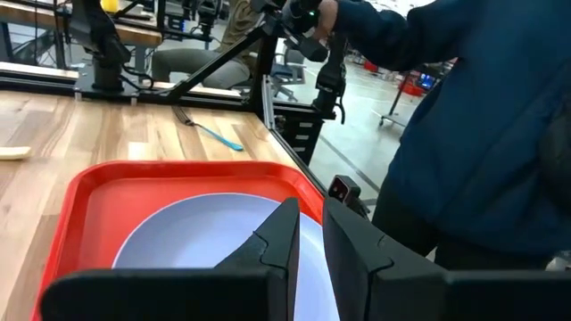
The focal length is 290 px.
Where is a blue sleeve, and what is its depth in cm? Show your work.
Pixel: (401, 43)
Edge pixels: (348, 35), (462, 35)
Size in the image = 462 - 348 = 114 px
Physical size: about 19.6 cm
Depth = focal length * physical size / size in the image = 290 * 19.6 / 114 = 49.9 cm
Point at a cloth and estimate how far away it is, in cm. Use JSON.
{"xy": [462, 175], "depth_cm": 47.4}
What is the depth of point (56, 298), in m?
0.035
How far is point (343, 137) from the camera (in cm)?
326.9
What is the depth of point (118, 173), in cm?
42.4
